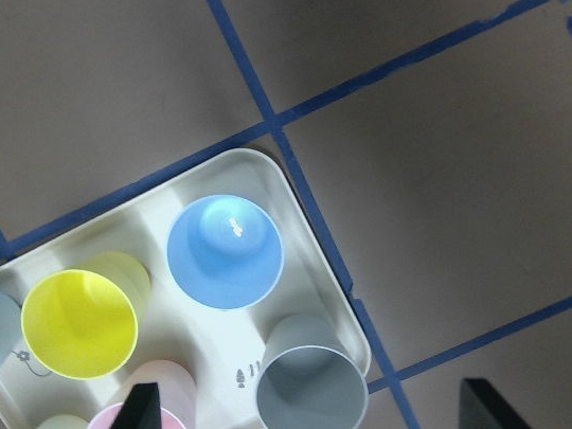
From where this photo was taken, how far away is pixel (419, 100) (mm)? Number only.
386
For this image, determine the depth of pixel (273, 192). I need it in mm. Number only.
390
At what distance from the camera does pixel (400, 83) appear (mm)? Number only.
383
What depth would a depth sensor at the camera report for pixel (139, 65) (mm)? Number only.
371
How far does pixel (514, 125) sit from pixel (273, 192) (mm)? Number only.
196
